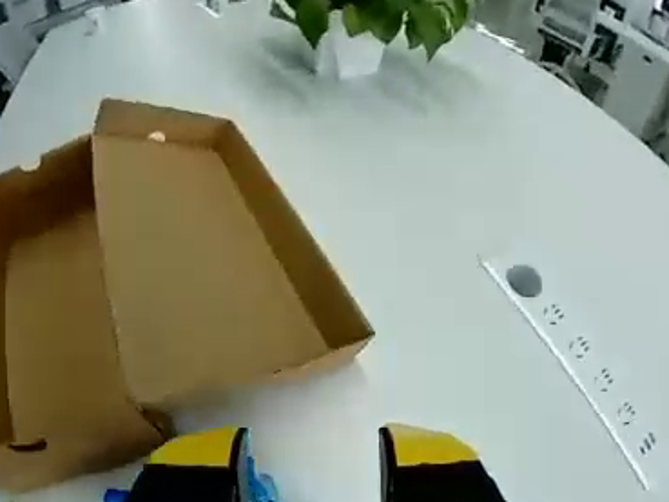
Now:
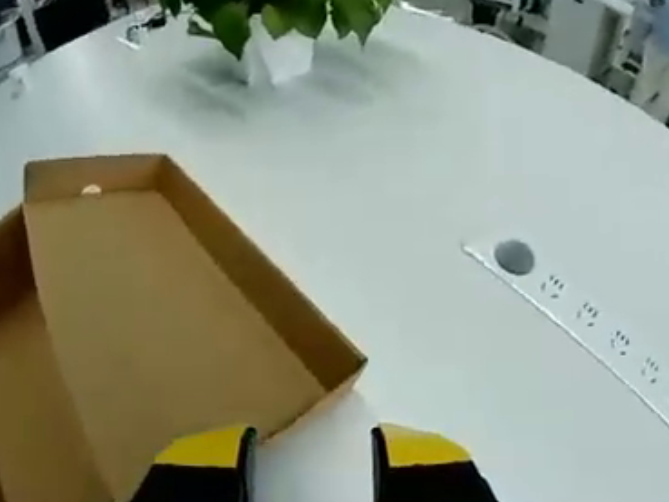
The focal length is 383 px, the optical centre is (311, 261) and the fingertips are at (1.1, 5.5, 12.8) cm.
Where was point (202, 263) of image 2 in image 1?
[244, 222]
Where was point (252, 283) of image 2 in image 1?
[286, 248]
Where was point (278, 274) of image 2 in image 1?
[311, 244]
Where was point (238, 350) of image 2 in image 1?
[261, 303]
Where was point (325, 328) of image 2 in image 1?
[343, 299]
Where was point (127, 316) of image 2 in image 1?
[174, 249]
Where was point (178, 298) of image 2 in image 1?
[219, 245]
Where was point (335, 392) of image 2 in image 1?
[337, 352]
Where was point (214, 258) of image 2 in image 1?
[257, 220]
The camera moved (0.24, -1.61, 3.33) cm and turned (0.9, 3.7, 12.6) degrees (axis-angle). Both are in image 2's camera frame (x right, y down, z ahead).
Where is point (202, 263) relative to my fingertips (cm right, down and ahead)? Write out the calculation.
In image 1: (244, 222)
Lens distortion: too large to triangulate
Depth ≈ 30.9 cm
Right of the camera ≈ -9.1 cm
Down from the camera ≈ 0.2 cm
Offset = (right, down, depth) − fingertips = (-9.1, 0.2, 30.9) − (1.1, 5.5, 12.8) = (-10.2, -5.3, 18.1) cm
Between the fingers? no
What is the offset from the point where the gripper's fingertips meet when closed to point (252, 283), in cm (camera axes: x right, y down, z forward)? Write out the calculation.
In image 1: (286, 248)
Lens distortion: small
Corrected for the turn = (286, 248) rotated by (-0.9, -3.7, -12.6) degrees = (260, 262)
Disparity in y = 262 − 283 = -21 px
Pixels from centre = 262 − 261 = 1 px
Depth = (focal length × move down − pixels from centre × move ahead) / disparity = (383 × (-1.61) − 1 × 3.33) / (-21) = (-616.63 − 3.33) / (-21) = -619.96 / (-21) = 29.5 cm
Right of the camera = (x − centre x) × depth / focal length = (252 − 311) × 29.5 / 383 = -4.5 cm
Down from the camera = (y − centre y) × depth / focal length = (283 − 261) × 29.5 / 383 = 1.7 cm
Offset = (right, down, depth) − fingertips = (-4.5, 1.7, 29.5) − (1.1, 5.5, 12.8) = (-5.6, -3.8, 16.7) cm
Between the fingers? no
